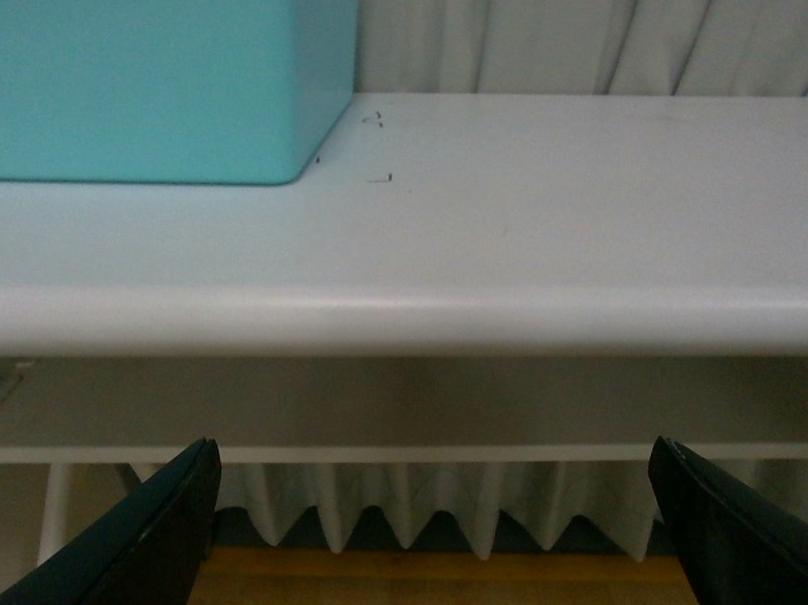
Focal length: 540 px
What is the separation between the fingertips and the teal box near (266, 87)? Estimated at 23.9 centimeters.
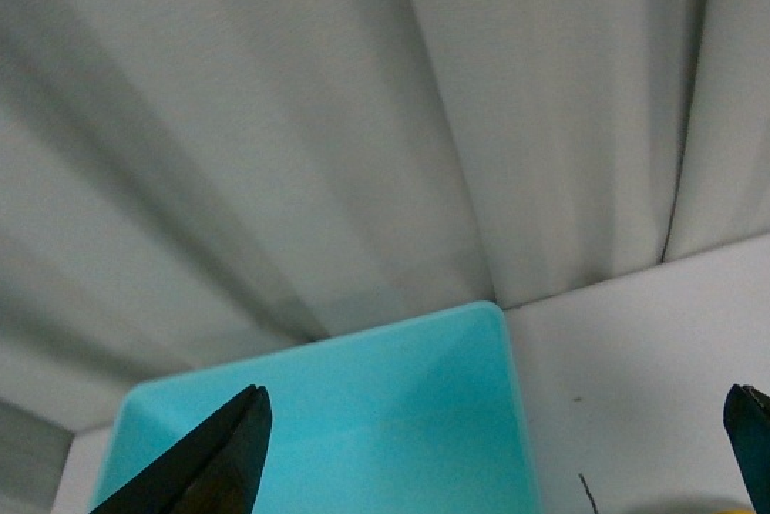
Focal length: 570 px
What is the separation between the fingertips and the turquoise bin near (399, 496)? Estimated at 29.3 centimeters.
